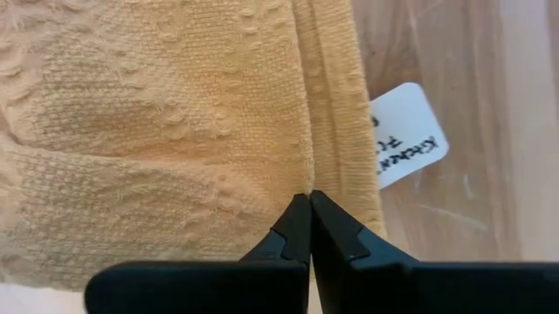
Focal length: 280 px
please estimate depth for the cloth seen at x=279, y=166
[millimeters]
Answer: 106
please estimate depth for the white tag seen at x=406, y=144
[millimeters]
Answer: 115
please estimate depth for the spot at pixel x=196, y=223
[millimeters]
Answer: 107
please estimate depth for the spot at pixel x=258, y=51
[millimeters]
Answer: 99
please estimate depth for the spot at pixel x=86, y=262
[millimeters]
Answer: 109
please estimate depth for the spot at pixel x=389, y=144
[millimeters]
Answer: 115
